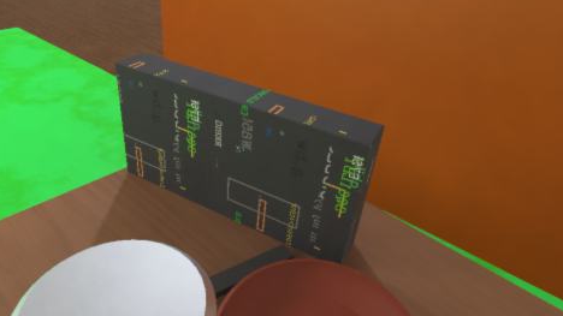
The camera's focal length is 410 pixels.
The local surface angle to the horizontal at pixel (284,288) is 36 deg.
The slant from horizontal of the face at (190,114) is 90 deg.
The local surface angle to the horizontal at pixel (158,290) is 0 deg.
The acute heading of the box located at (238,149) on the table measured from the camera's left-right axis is 27 deg.
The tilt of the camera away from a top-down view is 57 deg.
